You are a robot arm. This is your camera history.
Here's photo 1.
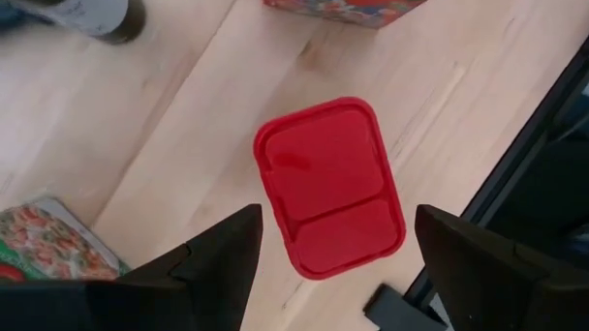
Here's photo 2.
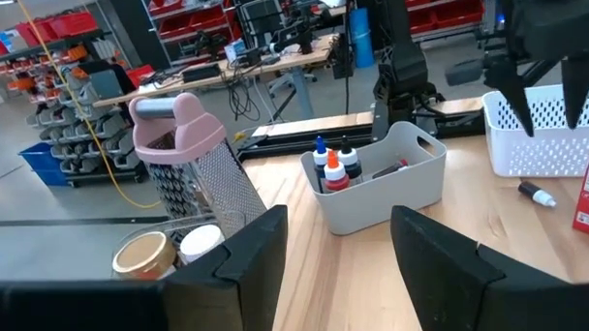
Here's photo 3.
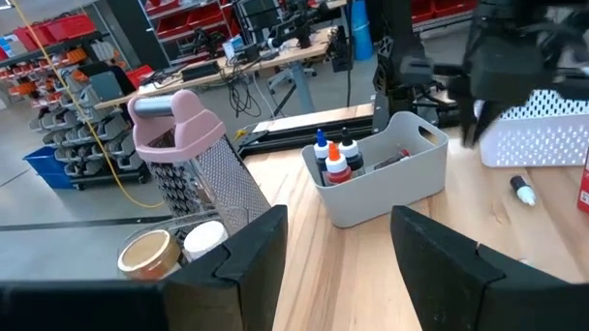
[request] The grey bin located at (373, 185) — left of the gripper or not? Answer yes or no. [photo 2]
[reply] No
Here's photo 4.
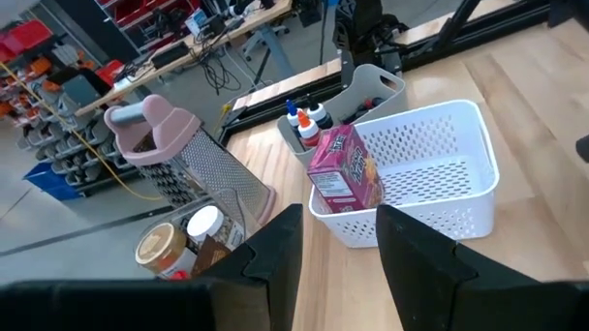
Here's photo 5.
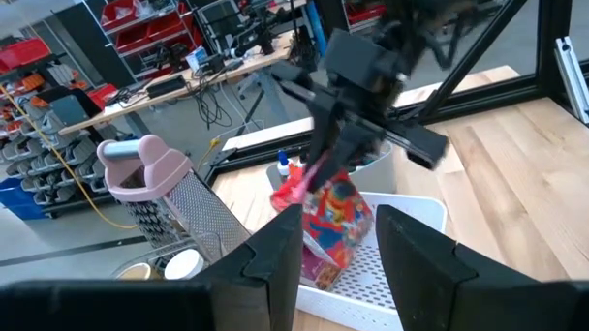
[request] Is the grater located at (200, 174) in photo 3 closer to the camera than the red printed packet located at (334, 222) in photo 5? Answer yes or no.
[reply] No
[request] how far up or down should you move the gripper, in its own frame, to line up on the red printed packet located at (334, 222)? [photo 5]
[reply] 10.4 centimetres down
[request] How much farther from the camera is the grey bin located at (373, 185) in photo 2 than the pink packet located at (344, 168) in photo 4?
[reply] 7.9 centimetres
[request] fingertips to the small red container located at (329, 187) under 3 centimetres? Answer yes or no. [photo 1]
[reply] Yes
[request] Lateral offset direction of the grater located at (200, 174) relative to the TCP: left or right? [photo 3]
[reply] Left
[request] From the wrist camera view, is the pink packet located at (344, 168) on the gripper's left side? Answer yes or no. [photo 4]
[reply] No
